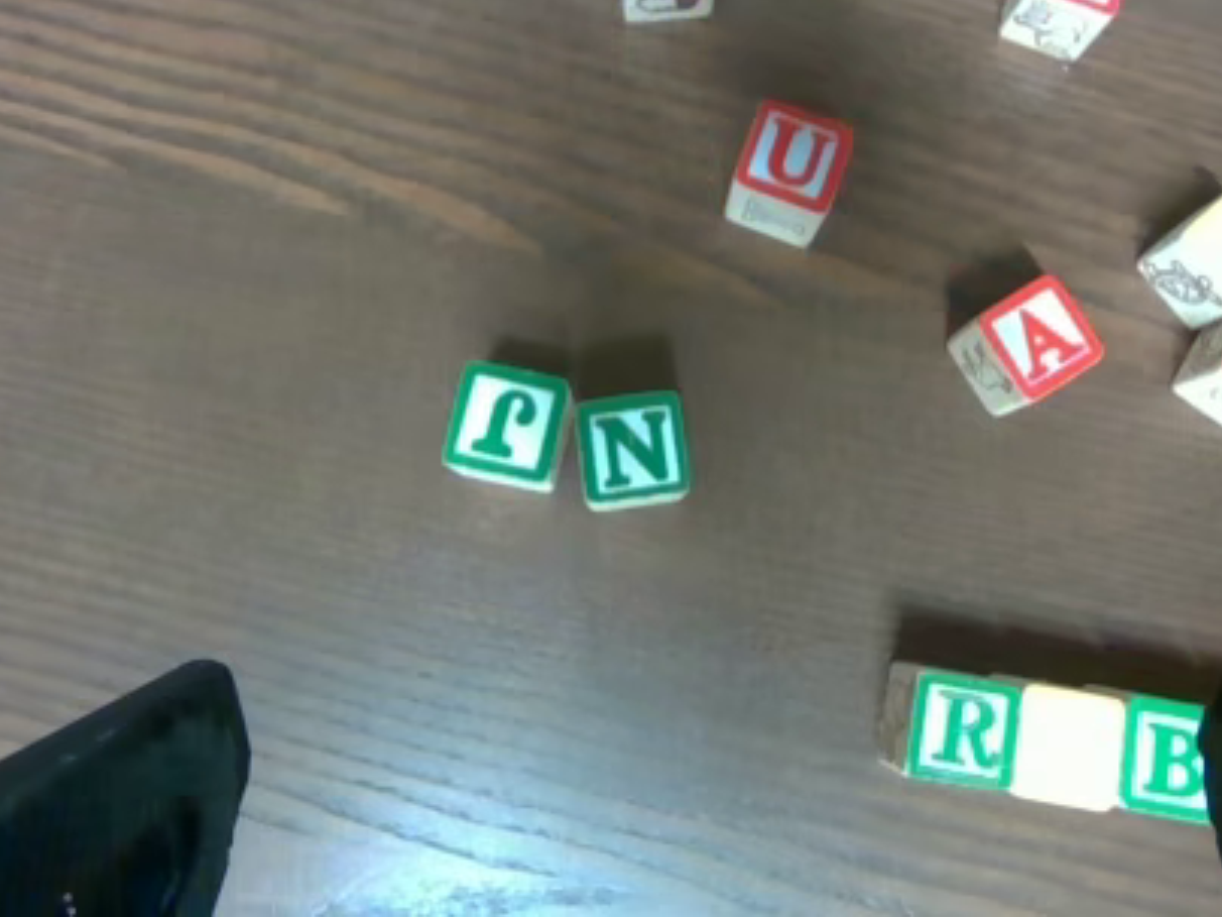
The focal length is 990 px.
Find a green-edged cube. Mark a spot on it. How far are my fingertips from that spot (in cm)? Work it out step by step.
Where the fingertips would meet: at (703, 721), depth ≈ 9.5 cm
Green-edged cube: at (636, 473), depth ≈ 27.2 cm
Forward = object depth - fingertip depth = 27.2 - 9.5 = 17.7 cm
Right of the fingertips ≈ -2.0 cm
Down from the fingertips ≈ -0.6 cm
Distance = √(forward² + right² + down²) = √(17.7² + (-2.0)² + (-0.6)²) = 17.8 cm
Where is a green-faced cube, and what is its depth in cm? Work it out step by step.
Pixel: (509, 407)
Edges: (496, 483), (521, 370)
Size in pixels = √((521 - 496)² + (483 - 370)²) = 116 px
Actual size ≈ 3.2 cm
Depth = focal length · actual size / size in pixels = 990 · 3.2 / 116 = 27.3 cm
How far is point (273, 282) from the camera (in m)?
0.30
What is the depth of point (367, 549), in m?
0.29
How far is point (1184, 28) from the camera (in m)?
0.35
